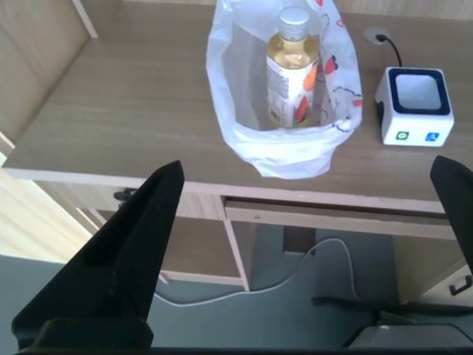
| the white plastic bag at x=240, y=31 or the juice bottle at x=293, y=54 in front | juice bottle |
